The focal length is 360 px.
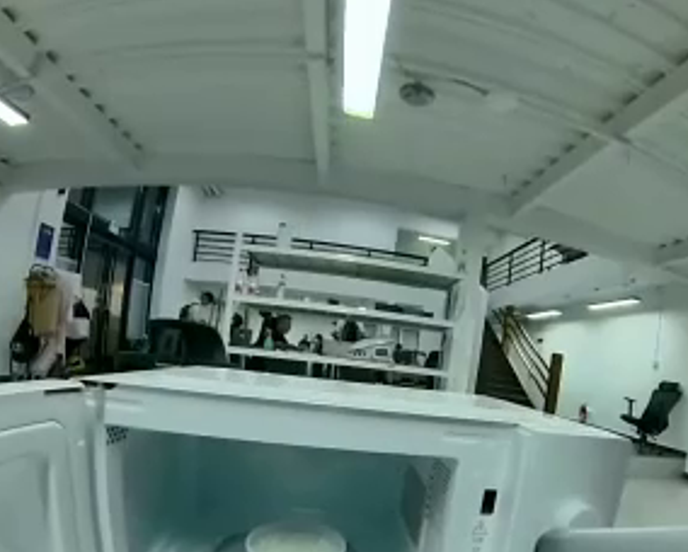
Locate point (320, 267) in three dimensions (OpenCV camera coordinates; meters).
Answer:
(-0.206, -0.079, 3.379)

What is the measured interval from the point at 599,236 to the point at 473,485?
4.478 metres

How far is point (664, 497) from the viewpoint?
2.351m

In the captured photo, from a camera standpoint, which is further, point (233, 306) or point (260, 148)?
point (260, 148)

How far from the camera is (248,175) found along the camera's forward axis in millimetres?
3740

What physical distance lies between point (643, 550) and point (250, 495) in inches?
20.45

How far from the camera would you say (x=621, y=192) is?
9.685ft

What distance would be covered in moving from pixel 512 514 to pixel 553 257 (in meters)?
5.882

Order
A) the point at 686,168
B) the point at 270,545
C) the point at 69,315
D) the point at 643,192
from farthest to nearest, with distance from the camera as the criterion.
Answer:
the point at 69,315, the point at 643,192, the point at 686,168, the point at 270,545

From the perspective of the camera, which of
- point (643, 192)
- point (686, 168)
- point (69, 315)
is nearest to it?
point (686, 168)

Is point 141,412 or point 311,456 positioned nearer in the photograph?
point 141,412

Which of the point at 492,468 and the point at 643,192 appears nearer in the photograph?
the point at 492,468

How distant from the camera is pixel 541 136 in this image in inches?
105.82

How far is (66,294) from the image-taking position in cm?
418.0

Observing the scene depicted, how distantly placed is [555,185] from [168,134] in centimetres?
343.8

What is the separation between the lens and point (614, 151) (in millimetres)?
2376

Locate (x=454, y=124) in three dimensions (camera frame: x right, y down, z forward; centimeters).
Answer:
(81.3, -120.7, 284.5)

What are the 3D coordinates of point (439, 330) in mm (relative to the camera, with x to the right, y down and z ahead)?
(902, 492, 3385)

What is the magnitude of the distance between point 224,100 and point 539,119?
2.321 metres

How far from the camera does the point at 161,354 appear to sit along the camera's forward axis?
121.0 centimetres

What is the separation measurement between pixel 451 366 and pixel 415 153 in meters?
1.975

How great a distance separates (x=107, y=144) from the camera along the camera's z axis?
321.3cm

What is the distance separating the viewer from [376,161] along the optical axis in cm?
359.2
